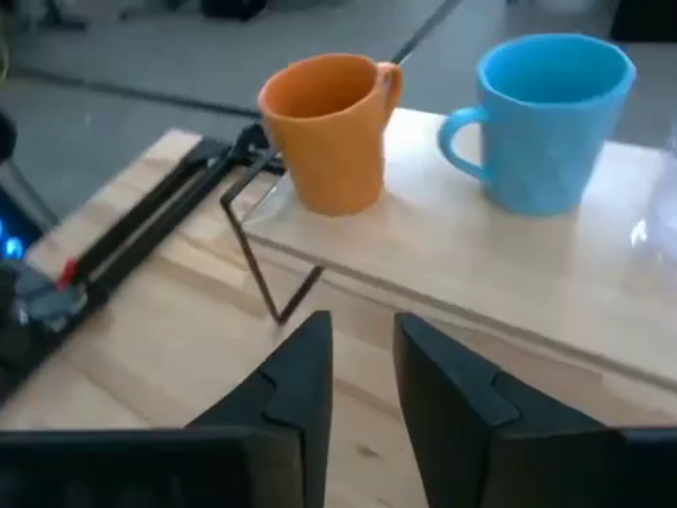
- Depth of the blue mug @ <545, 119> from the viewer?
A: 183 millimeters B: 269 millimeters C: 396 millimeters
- B
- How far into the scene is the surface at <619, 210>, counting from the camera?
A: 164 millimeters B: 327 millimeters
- B
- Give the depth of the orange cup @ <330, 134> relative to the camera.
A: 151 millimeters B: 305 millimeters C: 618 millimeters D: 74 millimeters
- B
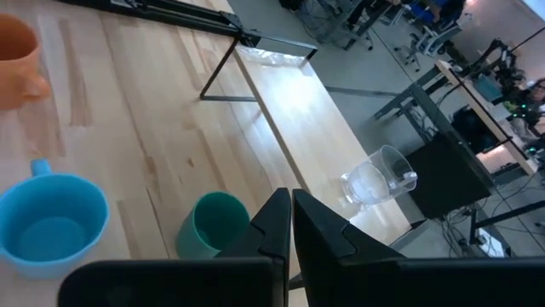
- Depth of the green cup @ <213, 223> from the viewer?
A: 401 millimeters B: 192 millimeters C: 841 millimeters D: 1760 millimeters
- A
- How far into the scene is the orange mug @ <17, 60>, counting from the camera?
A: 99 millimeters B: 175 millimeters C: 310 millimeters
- C
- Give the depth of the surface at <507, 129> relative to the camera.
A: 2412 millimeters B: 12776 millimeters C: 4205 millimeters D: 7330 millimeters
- A
